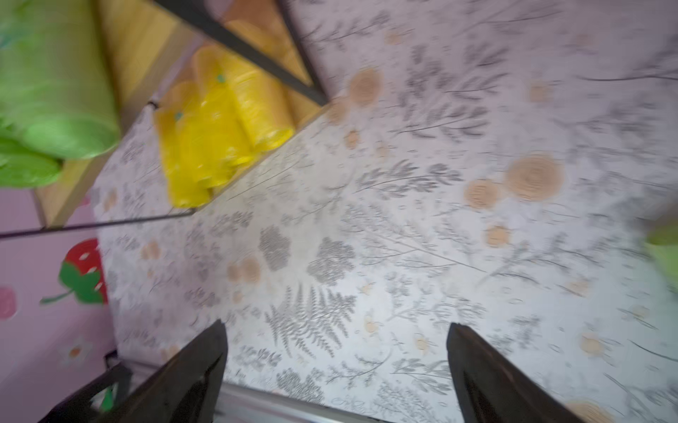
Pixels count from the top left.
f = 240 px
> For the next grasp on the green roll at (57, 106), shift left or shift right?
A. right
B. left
B
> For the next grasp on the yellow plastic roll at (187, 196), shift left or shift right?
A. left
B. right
A
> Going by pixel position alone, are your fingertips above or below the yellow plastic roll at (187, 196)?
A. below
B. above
A
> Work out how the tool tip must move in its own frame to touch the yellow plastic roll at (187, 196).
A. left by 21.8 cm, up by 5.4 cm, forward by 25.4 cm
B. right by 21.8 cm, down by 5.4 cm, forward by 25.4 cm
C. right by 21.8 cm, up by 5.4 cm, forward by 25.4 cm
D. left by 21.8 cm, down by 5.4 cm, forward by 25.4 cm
D
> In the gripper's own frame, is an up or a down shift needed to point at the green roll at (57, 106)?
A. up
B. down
A
